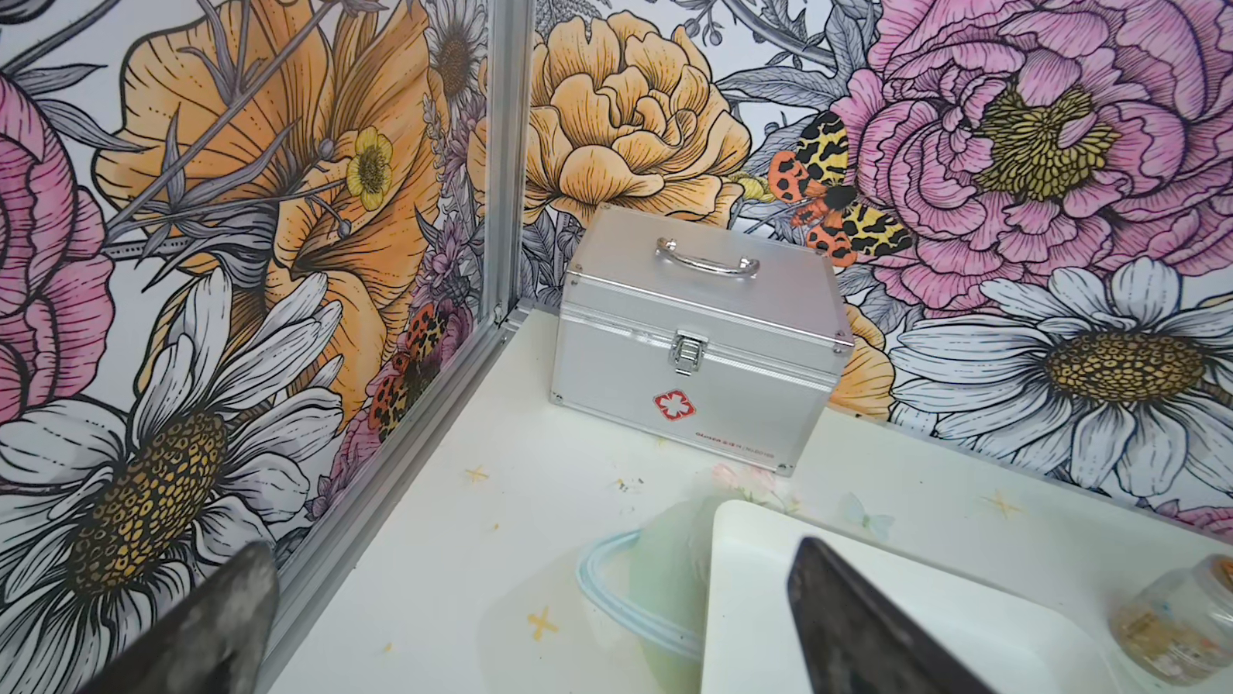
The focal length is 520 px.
<question>i wonder if the silver case is wider than 10cm
(Y/N)</question>
<answer>Y</answer>
<question>Compute the depth of the silver case in camera coordinates.</question>
<answer>As far as I can tell, the silver case is 44.8cm from the camera.</answer>
